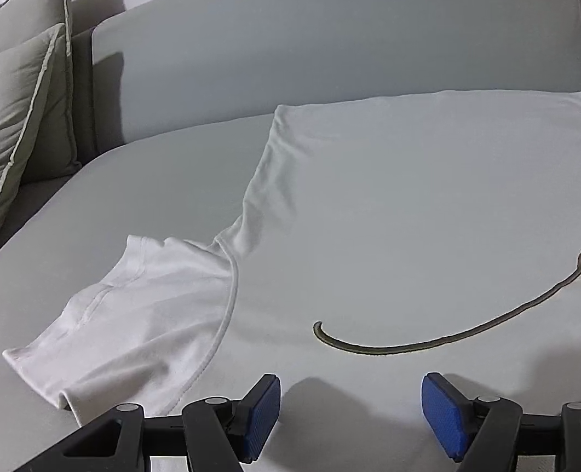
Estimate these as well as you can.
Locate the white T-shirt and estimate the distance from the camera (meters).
x=404, y=227, 0.27 m
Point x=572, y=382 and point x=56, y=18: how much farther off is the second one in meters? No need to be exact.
~0.45 m
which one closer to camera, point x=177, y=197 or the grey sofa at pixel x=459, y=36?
point x=177, y=197
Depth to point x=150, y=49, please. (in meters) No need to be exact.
~0.63 m
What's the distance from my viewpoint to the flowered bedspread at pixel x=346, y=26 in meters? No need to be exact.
can't see any flowered bedspread
